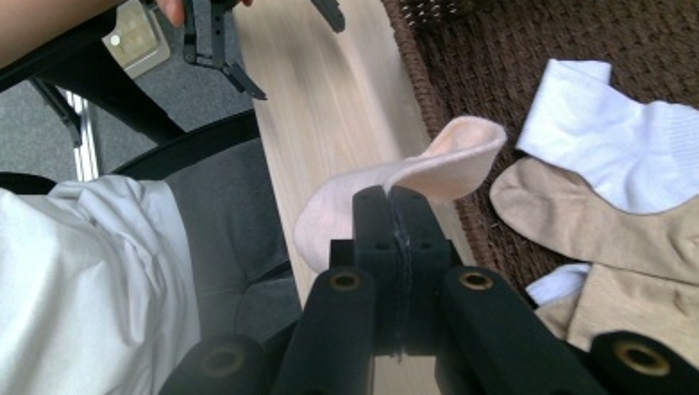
* **the spot at (442, 258) z-depth:** 8.1 cm.
* **range to the spot at (319, 294):** 7.0 cm.
* **less depth (the spot at (142, 242) vs the spot at (606, 106)):** The spot at (606, 106).
* **true distance the spot at (606, 106) to the spot at (592, 208):** 8.1 cm.
* **the spot at (567, 24) depth (from camera):** 32.5 cm.
* **the spot at (592, 208) distance to camera:** 28.6 cm.
* **the spot at (476, 83) distance from viewpoint:** 33.8 cm.
